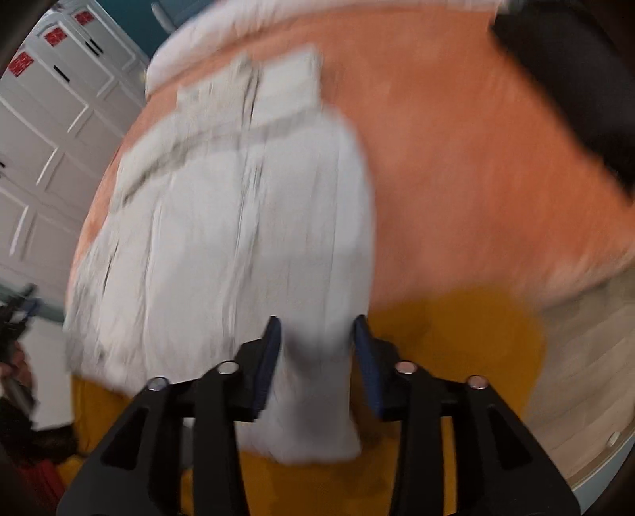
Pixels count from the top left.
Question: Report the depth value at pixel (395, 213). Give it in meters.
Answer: 0.217m.

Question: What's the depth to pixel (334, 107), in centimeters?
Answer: 29.5cm.

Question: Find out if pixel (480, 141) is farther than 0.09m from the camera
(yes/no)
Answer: Yes.

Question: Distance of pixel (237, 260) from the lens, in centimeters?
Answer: 20.1cm.

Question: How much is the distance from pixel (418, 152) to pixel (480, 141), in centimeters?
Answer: 8.2cm.

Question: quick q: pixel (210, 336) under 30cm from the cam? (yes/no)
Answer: Yes.

